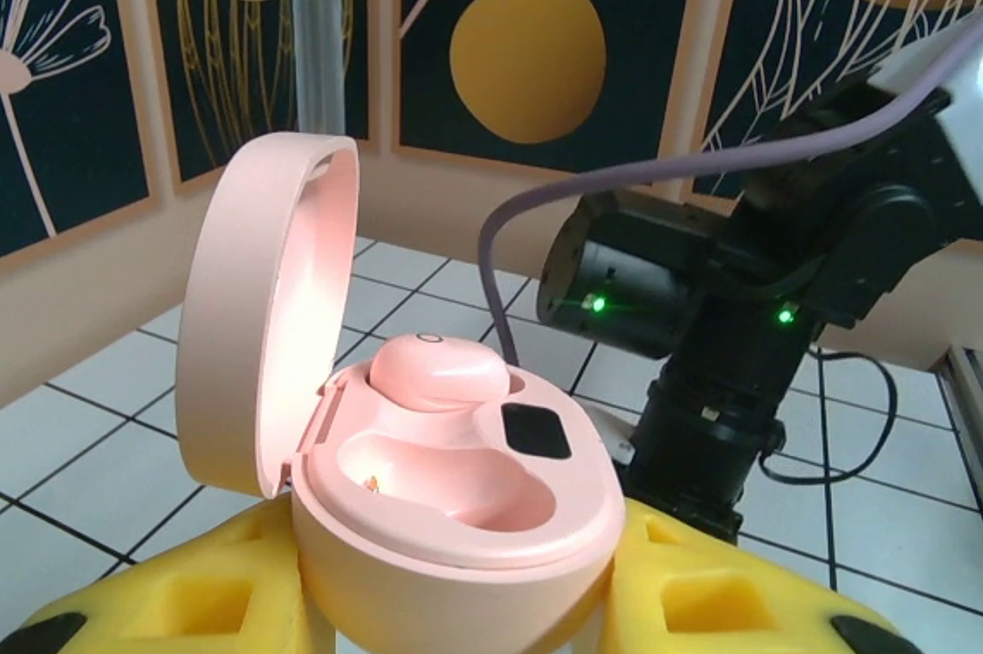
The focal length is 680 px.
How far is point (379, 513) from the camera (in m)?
0.069
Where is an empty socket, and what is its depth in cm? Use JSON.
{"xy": [422, 481], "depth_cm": 8.2}
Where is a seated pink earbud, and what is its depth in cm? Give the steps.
Location: (436, 374)
Opposite edges: (370, 373), (508, 373)
Apparent size = 508 - 370 = 138 px
Physical size ≈ 2.0 cm
Depth = focal length · physical size / apparent size = 680 · 2.0 / 138 = 9.9 cm
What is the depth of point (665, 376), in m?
0.335
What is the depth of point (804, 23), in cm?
62.3
